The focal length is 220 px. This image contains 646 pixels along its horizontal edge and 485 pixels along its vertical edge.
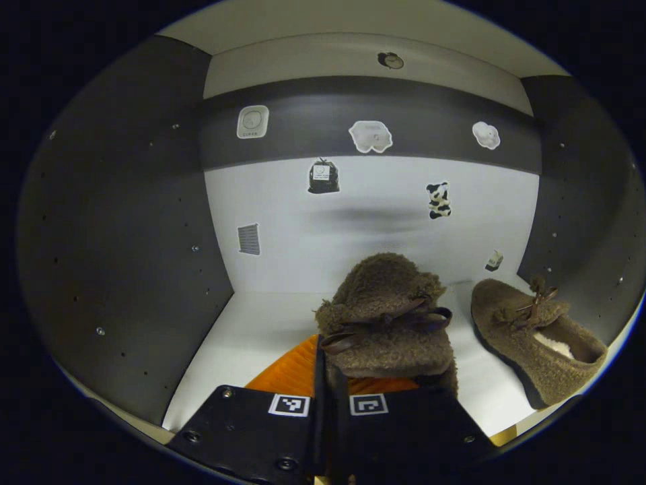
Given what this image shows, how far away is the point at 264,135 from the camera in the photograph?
0.203m

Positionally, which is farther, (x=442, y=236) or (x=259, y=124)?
(x=442, y=236)

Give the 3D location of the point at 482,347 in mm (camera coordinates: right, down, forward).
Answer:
(165, 124, 151)

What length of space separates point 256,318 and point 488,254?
34.7cm

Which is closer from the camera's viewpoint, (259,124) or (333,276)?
(259,124)

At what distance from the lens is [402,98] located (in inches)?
7.01

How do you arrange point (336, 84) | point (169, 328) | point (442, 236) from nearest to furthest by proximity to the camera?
point (169, 328), point (336, 84), point (442, 236)

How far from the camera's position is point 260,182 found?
22.6 centimetres

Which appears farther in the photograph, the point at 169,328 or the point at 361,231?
the point at 361,231

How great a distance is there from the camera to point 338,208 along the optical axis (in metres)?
0.237

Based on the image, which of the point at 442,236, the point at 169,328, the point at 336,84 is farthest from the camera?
the point at 442,236

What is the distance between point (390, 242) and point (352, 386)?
0.659ft

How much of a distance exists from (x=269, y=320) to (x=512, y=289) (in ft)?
0.902

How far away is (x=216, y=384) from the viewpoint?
14.1 cm

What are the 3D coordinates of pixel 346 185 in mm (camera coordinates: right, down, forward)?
(25, -70, 226)

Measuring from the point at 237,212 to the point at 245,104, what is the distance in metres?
0.150

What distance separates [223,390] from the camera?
63 millimetres

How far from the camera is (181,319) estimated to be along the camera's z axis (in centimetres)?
17.0

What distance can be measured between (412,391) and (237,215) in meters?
0.252

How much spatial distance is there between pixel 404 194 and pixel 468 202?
0.313 ft

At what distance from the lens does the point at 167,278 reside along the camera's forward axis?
16.2 centimetres

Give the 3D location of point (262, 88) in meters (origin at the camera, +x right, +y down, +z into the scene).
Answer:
(-0.072, -0.199, 0.177)

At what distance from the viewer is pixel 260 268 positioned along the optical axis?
0.273 m
